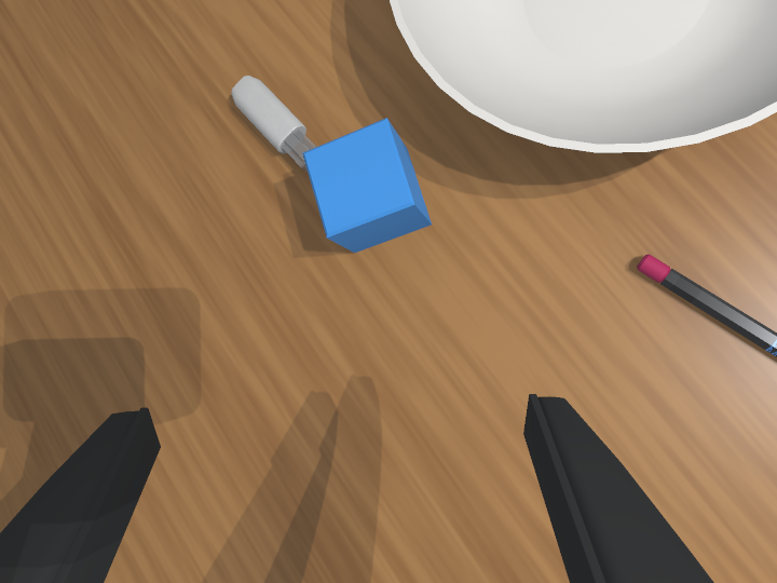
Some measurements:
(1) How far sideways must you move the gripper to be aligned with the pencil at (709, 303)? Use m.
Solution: Maybe 0.133 m right.
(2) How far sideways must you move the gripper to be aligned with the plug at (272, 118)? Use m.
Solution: Maybe 0.039 m left.
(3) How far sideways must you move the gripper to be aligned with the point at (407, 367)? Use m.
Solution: Maybe 0.021 m right.
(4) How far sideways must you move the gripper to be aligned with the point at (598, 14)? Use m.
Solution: Maybe 0.102 m right.
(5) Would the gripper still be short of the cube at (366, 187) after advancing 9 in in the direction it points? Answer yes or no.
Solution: No.
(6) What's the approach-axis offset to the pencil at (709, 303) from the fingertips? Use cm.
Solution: 8.5 cm from the fingertips.
